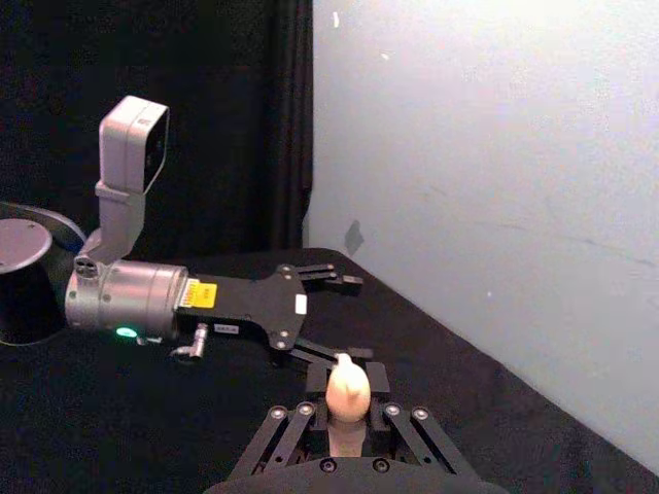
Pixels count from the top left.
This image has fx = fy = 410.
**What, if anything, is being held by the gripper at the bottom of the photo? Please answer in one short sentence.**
The gripper is holding a pale, rounded object with a small nub on top.

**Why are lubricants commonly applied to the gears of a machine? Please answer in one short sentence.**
Lubricants reduce friction and wear between the gear teeth.

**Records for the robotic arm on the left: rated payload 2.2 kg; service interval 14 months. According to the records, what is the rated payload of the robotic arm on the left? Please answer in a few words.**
2.2 kg

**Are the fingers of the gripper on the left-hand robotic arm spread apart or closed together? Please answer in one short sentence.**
The fingers are spread apart.

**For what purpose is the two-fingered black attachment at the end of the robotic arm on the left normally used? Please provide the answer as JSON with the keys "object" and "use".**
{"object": "robotic gripper", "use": "grasping and moving objects"}

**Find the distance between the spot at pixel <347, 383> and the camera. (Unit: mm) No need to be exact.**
Approx. 138 millimetres.

